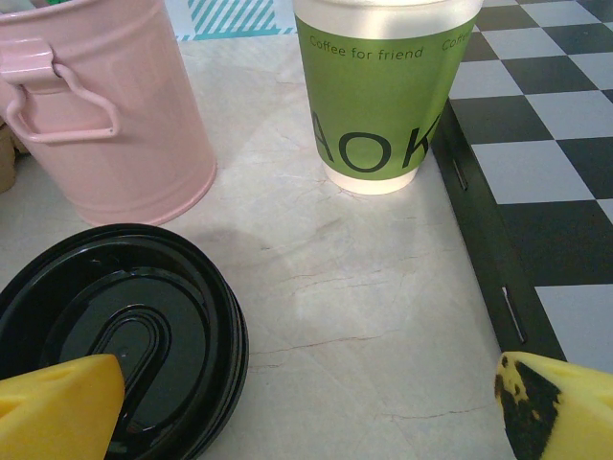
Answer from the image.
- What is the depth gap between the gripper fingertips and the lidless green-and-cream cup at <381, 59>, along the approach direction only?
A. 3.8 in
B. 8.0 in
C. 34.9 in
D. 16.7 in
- A
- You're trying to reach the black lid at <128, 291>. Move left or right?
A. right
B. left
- B
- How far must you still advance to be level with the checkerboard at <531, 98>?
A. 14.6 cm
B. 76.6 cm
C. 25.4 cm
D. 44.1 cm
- A
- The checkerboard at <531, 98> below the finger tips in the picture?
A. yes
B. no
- B
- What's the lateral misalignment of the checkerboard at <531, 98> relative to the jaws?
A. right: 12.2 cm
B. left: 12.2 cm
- A
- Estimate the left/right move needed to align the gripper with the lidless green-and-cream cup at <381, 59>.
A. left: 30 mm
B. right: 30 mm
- B
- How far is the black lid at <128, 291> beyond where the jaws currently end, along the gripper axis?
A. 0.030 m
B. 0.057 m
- B
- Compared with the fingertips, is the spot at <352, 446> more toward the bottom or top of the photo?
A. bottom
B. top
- A
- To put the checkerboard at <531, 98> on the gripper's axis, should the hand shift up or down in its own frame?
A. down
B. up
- B
